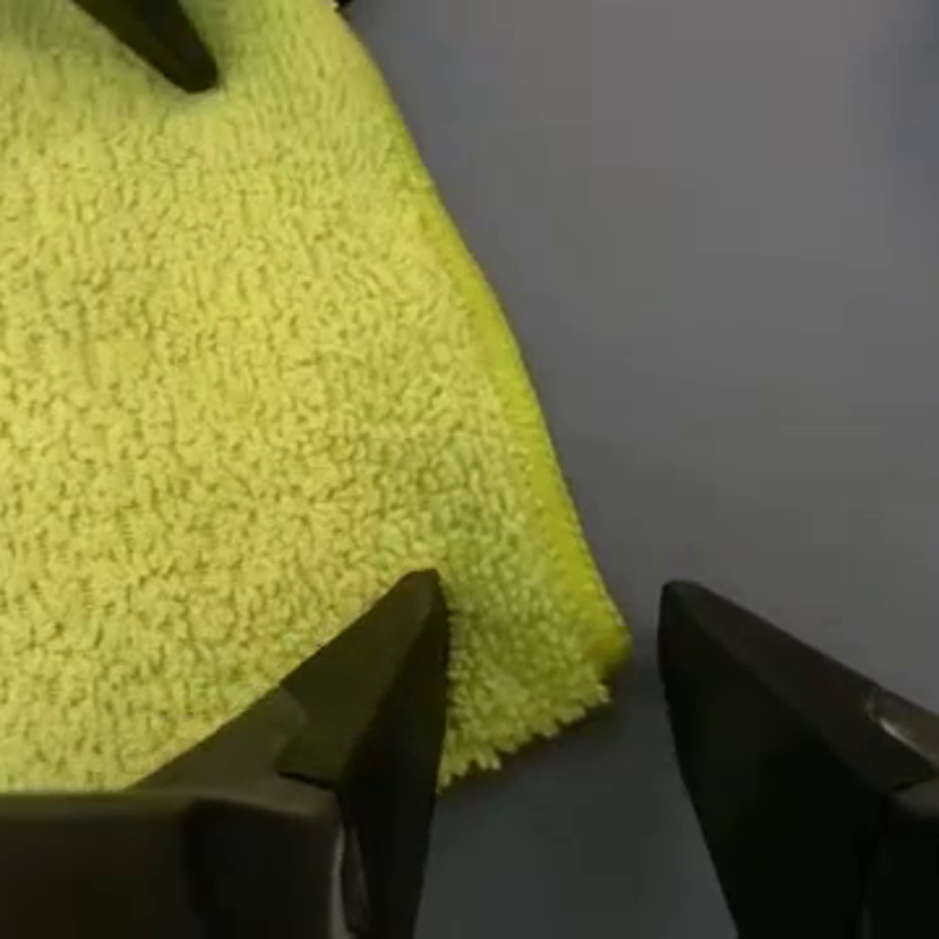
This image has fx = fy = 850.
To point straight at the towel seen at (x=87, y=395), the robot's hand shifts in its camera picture up.
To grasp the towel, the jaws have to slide left.
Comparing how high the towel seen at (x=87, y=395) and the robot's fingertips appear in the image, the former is higher.
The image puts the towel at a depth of 4 inches.
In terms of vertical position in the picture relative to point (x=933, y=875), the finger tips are further up.
